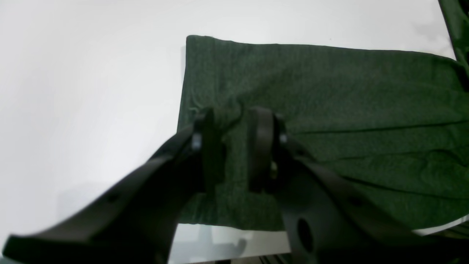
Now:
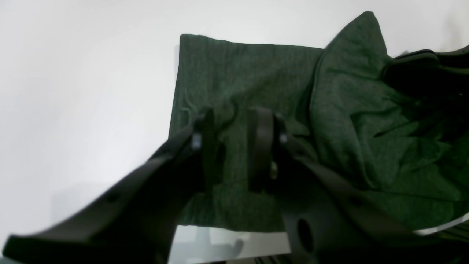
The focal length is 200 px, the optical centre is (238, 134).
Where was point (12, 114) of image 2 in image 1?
[25, 116]
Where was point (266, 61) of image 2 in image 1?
[272, 60]
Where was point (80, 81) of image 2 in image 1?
[89, 83]
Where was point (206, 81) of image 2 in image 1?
[212, 81]
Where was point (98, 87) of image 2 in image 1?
[107, 88]
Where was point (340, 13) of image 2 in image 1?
[346, 11]
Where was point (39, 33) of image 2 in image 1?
[50, 36]
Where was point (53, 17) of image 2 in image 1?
[63, 21]
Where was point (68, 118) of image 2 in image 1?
[79, 119]
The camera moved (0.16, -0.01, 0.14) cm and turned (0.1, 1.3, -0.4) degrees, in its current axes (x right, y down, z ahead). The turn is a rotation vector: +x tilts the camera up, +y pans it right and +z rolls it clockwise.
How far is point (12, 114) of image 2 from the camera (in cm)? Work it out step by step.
Match in image 1: (25, 116)
Lens distortion: too large to triangulate
Depth by eye ~ 13.7 cm
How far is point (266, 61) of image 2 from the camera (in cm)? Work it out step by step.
Match in image 1: (272, 60)
Lens distortion: small
Corrected for the turn = (272, 60) rotated by (-0.1, -1.3, 0.4) degrees = (268, 61)
Shift in x = 268 - 266 = 2 px, too small to triangulate
Depth by eye ~ 17.0 cm
